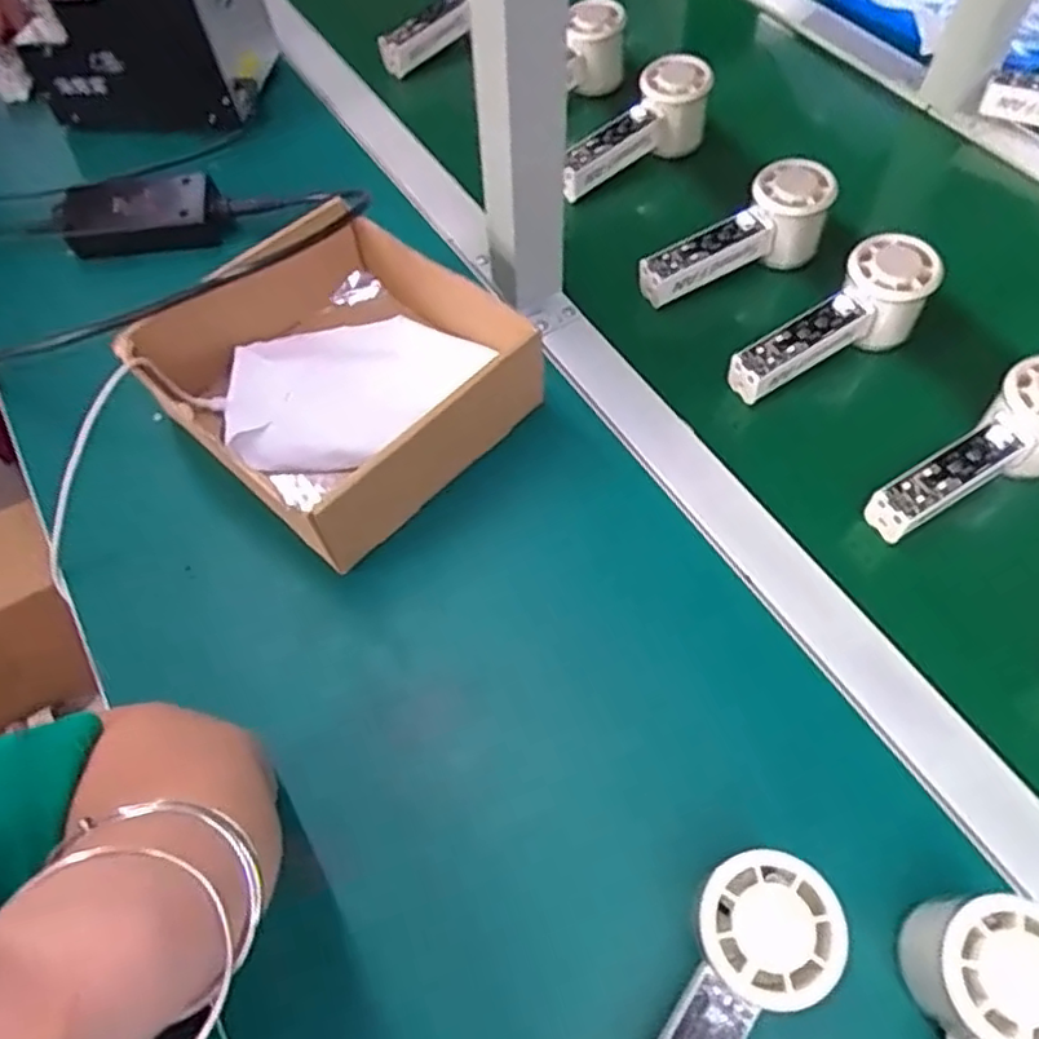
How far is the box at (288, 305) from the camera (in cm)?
49.8
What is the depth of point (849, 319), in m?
0.51
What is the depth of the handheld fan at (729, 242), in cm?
57.6
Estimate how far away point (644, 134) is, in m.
0.62
